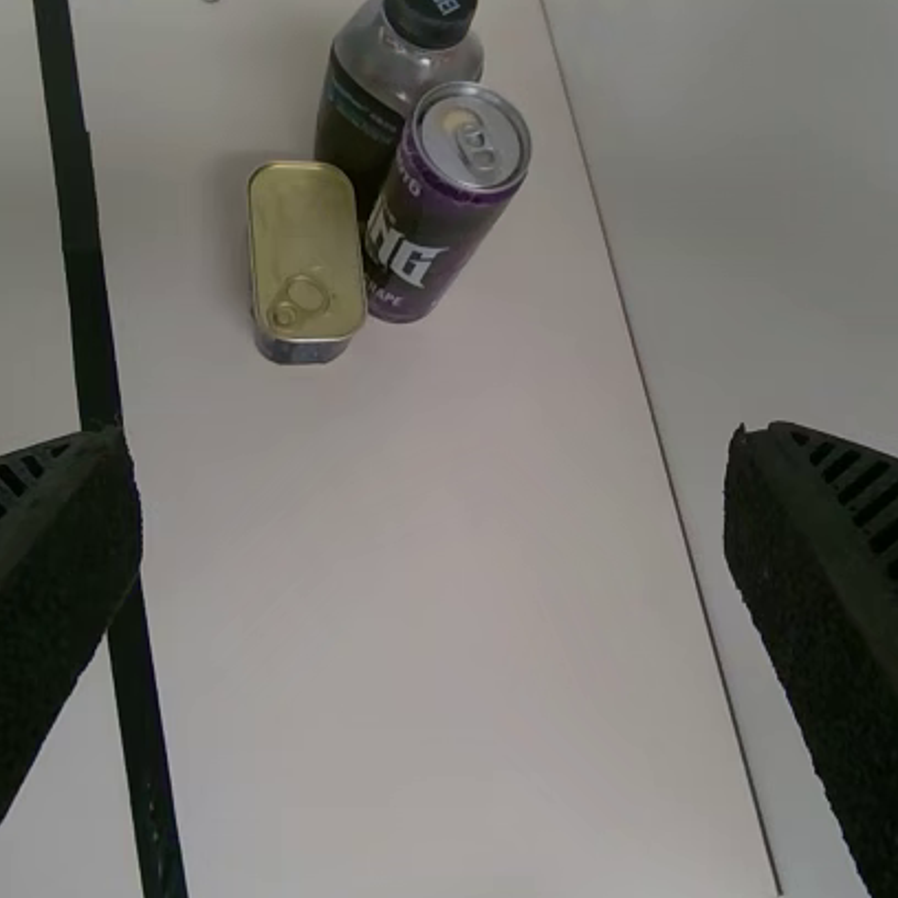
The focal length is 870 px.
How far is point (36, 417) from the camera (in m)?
0.423
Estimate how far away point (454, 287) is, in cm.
52.1
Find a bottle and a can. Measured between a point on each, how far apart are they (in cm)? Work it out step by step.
Bottle: at (408, 42), depth ≈ 38.4 cm
Can: at (465, 144), depth ≈ 37.1 cm
Gap in the image plane ≈ 5.5 cm
Depth gap = 38.4 - 37.1 = 1.3 cm
Total distance = sqrt(gap in the image plane^2 + depth gap^2) = sqrt(5.5^2 + 1.3^2) = 5.7 cm
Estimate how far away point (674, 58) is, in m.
0.486
